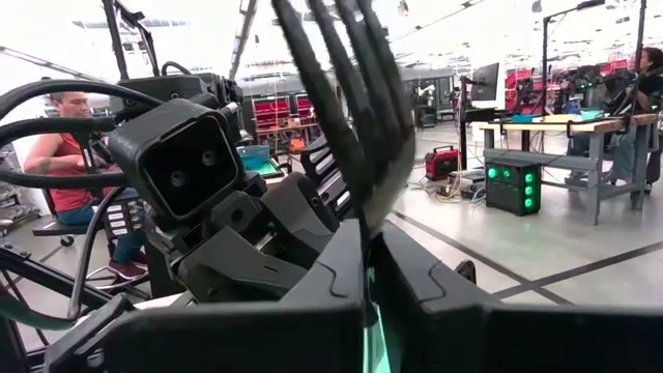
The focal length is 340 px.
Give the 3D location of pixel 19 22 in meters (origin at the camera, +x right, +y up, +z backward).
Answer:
(-3.637, 1.925, -3.915)

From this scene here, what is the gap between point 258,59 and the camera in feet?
16.311

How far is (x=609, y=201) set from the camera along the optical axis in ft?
10.625

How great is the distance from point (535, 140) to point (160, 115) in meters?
4.200

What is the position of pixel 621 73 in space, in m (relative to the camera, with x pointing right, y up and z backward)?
(2.475, 0.962, -2.820)

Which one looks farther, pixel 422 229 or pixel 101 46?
pixel 101 46

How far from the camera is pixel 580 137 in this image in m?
2.918

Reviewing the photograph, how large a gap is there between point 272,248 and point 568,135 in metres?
3.371

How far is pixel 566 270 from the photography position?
2.201m

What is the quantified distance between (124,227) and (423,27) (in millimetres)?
4636

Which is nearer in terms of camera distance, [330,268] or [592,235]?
[330,268]

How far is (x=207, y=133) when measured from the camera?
166mm

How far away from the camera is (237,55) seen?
15.736ft

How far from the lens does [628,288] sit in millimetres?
1942

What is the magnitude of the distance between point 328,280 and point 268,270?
8.9cm

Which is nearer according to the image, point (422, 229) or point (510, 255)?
point (510, 255)

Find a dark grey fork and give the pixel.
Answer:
(352,93)

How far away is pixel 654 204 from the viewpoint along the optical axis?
302.4 cm
